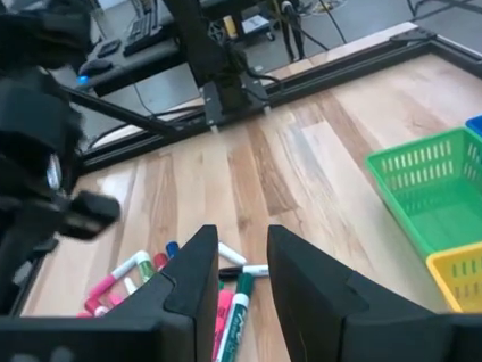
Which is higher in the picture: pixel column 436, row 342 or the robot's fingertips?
the robot's fingertips
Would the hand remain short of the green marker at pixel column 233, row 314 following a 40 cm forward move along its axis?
no
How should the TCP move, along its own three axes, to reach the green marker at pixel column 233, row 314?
1.7 cm right, 20.4 cm down and 19.9 cm forward
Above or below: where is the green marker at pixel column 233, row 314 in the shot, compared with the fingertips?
below
